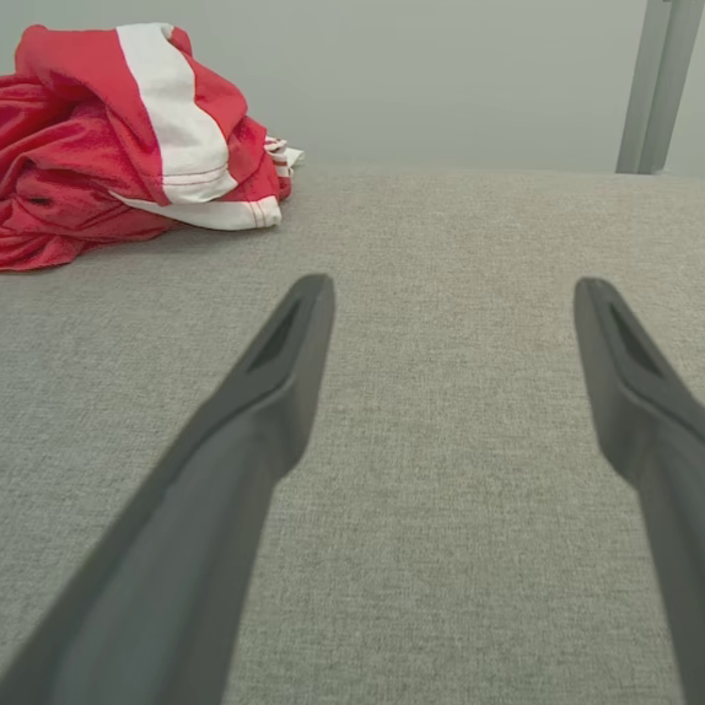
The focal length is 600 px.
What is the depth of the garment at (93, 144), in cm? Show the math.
Real size ≈ 12.8 cm
Opposite edges: (89, 31), (98, 244)
Size in pixels = sqrt((98 - 89)^2 + (244 - 31)^2) = 213 px
Depth = focal length * real size / size in pixels = 600 * 12.8 / 213 = 36.1 cm
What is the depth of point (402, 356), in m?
0.28
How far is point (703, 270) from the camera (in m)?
0.35
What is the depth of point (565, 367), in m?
0.28
